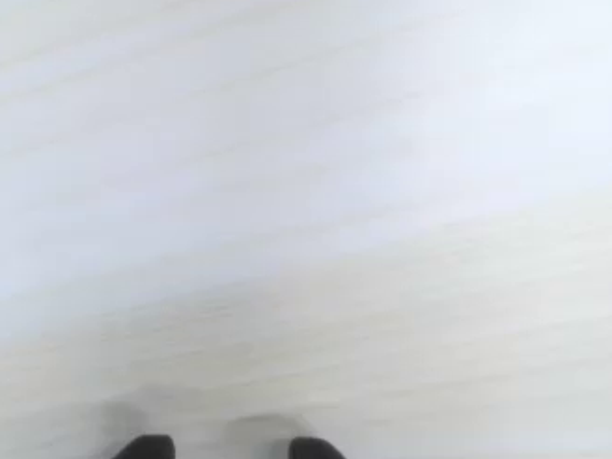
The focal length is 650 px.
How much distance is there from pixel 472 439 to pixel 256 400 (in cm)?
4.4

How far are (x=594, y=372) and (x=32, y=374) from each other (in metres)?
0.114

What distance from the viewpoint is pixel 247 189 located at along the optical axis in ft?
0.438

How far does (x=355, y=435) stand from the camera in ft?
0.452

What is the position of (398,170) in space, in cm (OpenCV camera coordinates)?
(1.8, -1.1, 13.5)

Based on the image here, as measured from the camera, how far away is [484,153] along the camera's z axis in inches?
5.38

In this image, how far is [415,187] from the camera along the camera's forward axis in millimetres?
136

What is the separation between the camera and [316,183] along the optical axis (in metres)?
0.134

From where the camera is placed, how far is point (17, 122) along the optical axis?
0.427 ft

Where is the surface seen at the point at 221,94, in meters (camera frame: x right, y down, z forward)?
(-0.017, -0.028, 0.133)

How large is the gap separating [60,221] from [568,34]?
0.105 m

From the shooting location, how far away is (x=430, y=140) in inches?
5.35

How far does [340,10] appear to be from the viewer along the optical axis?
0.135 meters

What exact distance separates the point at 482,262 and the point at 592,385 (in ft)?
0.106

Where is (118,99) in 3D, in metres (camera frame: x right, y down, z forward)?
(-0.039, -0.027, 0.132)

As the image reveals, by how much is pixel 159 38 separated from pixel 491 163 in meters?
0.070

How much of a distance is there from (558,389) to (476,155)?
0.049 meters

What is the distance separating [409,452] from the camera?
0.455ft
